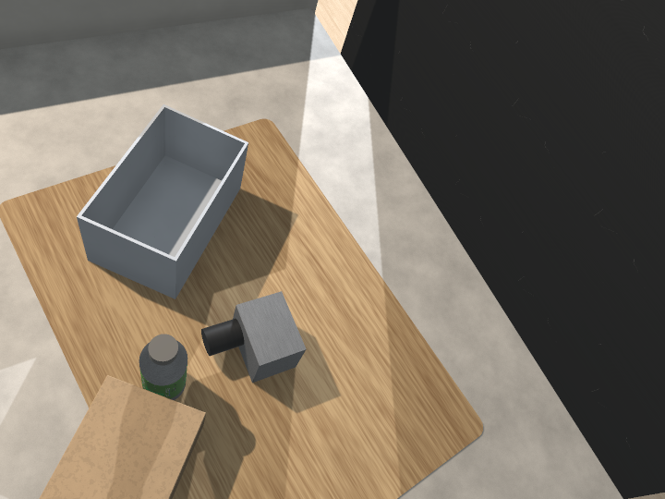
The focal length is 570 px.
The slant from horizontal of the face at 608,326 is 90°.
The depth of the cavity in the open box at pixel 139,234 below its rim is 10.4 centimeters.
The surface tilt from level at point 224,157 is 90°.
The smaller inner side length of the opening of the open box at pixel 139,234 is 11.8 centimeters.
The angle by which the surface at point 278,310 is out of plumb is 90°.
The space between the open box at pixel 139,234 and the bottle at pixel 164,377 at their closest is 8.6 centimeters.
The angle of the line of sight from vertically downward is 33°.
